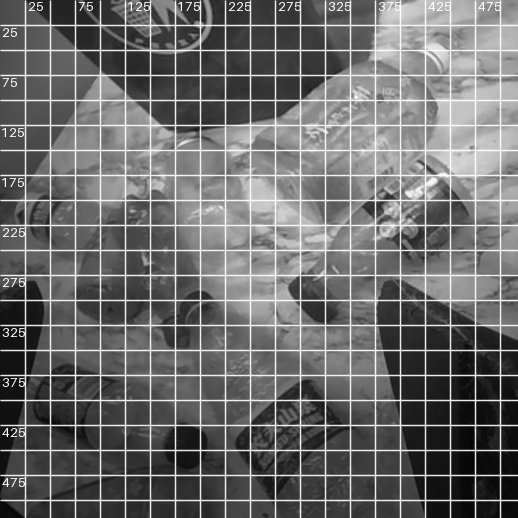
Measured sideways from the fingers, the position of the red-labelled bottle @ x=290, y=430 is 1.8 inches right.
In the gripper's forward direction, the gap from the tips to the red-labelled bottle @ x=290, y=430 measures 2.1 inches.
